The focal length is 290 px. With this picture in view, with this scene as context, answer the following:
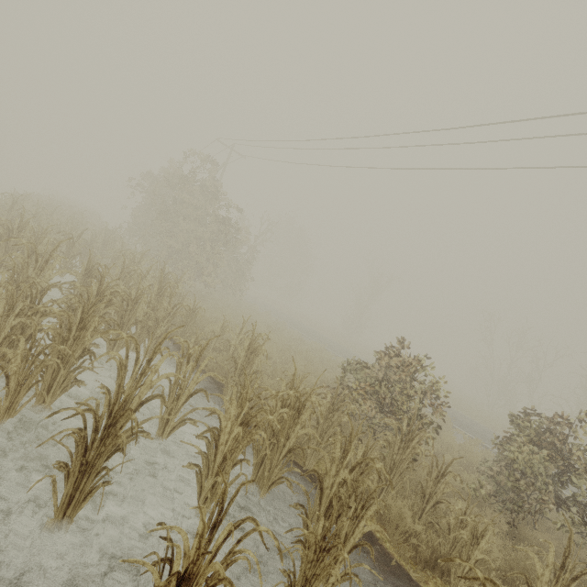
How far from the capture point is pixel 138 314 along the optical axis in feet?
21.0

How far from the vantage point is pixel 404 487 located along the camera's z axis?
579cm

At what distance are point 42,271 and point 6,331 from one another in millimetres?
1965

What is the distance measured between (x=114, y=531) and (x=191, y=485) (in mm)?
1112

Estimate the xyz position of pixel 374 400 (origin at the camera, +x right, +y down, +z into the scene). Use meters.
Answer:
(1.90, 2.50, 6.87)

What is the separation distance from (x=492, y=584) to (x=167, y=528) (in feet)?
8.19

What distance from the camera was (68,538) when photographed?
9.20 feet

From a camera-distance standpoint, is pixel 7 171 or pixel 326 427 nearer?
pixel 326 427

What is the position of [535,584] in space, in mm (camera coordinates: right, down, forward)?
(3310, 3988, 4020)

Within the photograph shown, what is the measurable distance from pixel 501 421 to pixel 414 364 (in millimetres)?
27767

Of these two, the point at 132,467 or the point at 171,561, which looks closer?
the point at 171,561

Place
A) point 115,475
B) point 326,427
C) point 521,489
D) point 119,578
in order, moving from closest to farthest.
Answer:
point 119,578 < point 115,475 < point 326,427 < point 521,489

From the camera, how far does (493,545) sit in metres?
5.02

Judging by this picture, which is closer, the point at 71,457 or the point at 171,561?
the point at 171,561

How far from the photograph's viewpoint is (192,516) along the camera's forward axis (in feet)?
11.8

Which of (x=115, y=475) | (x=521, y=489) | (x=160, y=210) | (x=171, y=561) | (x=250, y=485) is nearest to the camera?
(x=171, y=561)

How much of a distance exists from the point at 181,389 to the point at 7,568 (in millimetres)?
2133

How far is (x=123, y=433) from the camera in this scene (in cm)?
270

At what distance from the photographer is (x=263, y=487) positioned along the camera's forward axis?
4.23 m

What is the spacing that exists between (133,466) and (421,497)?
4.63 m
